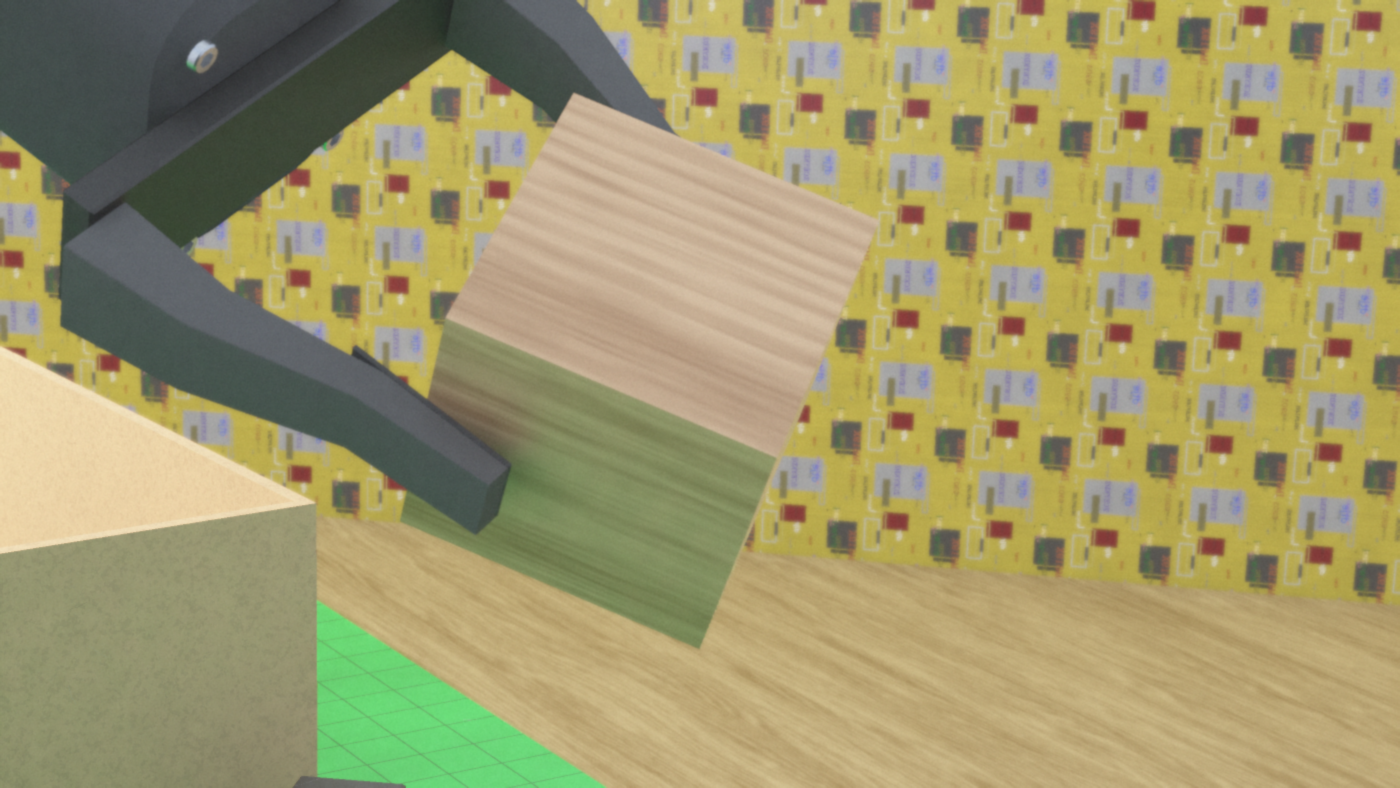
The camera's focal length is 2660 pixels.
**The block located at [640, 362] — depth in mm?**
358 mm

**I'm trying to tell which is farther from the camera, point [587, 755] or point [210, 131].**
Point [587, 755]

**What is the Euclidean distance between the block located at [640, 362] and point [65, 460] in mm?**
713 mm

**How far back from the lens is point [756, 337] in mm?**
365 mm

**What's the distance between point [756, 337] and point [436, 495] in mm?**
50 mm

